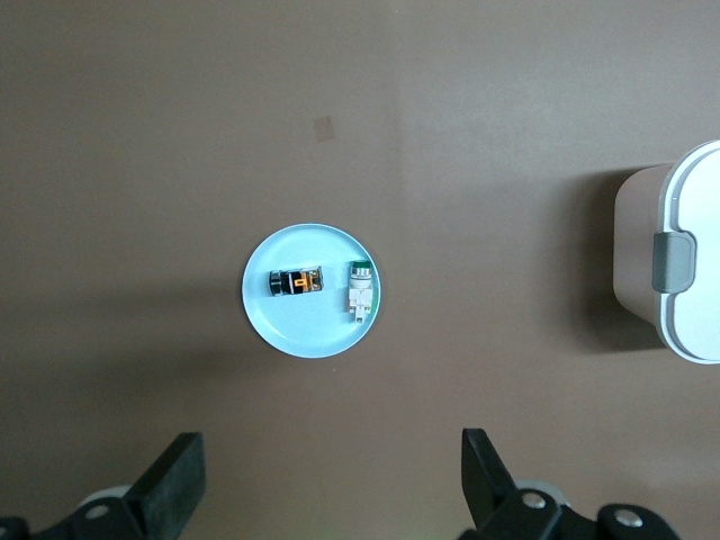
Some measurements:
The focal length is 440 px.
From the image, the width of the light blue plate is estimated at 185mm.
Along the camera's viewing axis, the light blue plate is 609mm out.
